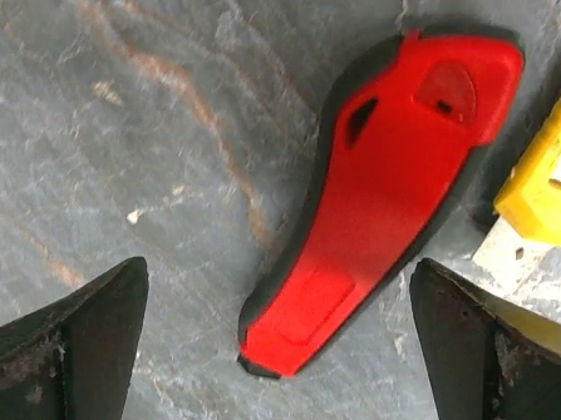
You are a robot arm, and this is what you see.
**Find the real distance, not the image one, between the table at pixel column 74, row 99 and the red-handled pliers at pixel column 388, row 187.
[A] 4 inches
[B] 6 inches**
[A]

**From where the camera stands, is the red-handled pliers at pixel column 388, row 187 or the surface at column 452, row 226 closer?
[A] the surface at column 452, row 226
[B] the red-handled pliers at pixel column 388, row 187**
[B]

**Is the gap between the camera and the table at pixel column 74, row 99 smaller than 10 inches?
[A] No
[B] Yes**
[B]

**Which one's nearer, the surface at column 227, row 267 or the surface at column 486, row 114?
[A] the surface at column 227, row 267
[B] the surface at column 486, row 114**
[B]

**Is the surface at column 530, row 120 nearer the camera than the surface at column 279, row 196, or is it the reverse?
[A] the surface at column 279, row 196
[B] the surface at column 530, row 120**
[B]

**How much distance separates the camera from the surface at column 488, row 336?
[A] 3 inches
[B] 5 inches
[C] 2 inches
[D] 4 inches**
[D]

